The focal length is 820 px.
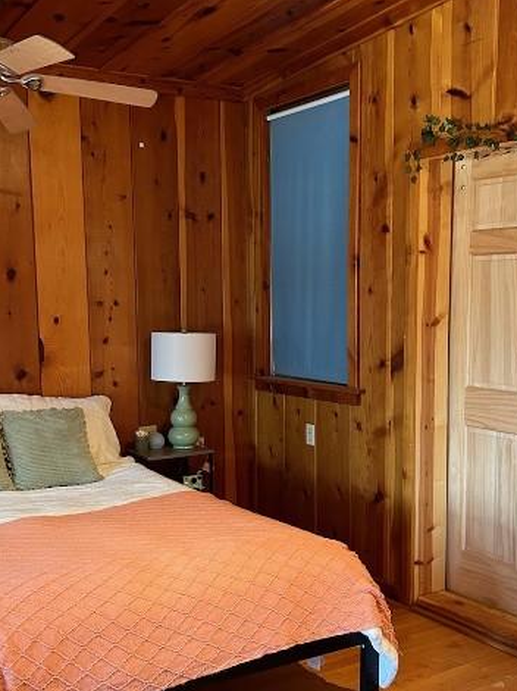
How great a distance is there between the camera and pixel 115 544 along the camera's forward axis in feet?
8.50

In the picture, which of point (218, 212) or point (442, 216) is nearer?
point (442, 216)

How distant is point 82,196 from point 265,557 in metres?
2.46

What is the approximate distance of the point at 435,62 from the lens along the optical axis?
11.7 ft

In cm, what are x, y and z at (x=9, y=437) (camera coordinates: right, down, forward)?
(-111, 41, 358)

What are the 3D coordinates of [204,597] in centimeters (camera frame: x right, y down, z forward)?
(-15, 73, 233)

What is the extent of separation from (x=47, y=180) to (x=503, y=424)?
2.50 metres

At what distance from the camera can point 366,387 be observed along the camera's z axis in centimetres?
396

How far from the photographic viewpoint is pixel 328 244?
13.9 ft

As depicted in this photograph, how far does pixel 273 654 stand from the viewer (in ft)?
8.07

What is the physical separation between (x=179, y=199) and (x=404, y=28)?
1.49 meters

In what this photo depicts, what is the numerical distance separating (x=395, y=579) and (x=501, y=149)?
1928mm

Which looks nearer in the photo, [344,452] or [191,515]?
[191,515]

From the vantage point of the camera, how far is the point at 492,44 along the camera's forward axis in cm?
335

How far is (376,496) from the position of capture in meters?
3.91

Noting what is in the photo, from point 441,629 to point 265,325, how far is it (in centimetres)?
198

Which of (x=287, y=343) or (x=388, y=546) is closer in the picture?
(x=388, y=546)

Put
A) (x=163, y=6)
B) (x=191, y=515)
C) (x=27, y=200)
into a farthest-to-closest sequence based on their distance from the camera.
(x=27, y=200), (x=163, y=6), (x=191, y=515)

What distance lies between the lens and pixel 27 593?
7.13ft

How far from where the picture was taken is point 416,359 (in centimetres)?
366

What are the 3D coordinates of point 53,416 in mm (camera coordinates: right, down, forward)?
(-939, 326, 3713)

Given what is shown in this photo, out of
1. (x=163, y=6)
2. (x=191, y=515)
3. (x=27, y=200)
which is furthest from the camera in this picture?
(x=27, y=200)

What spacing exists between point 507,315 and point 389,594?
1.40m
